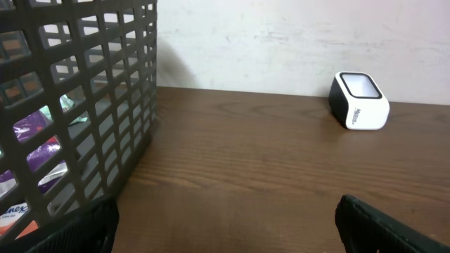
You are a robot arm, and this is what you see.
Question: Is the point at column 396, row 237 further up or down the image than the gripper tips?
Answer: Down

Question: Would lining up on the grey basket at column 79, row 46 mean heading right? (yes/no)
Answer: No

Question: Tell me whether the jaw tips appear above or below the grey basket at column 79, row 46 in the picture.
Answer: Below

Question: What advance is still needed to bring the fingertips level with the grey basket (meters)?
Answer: 0.098

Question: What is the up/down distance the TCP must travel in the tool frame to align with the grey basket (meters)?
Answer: up 0.053

